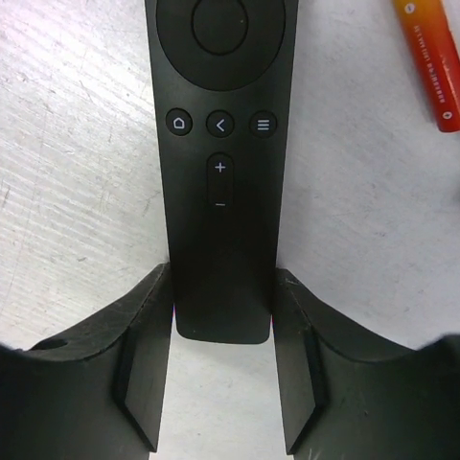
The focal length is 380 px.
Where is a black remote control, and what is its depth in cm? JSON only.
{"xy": [222, 53], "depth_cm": 9.5}
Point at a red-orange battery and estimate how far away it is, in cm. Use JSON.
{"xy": [425, 23], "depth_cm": 9.2}
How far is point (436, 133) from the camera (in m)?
0.116
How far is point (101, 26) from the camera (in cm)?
10.6
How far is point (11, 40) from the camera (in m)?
0.109
